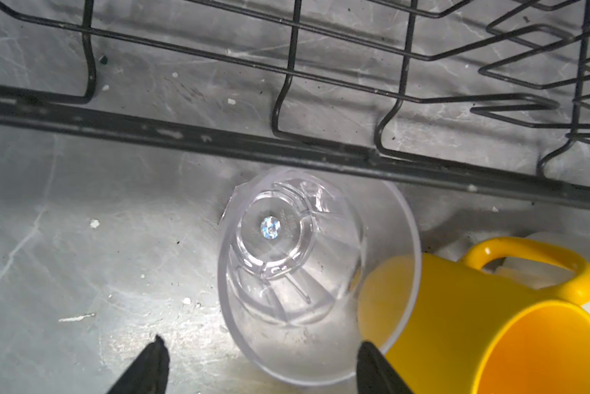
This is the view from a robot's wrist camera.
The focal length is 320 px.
Q1. In a per-half count of items, which half's total, left or right, does the yellow mug at (533, 365) add to?
A1. right

Q2. Which side of the image centre has room free of the yellow mug at (533, 365), left or right?
A2. left

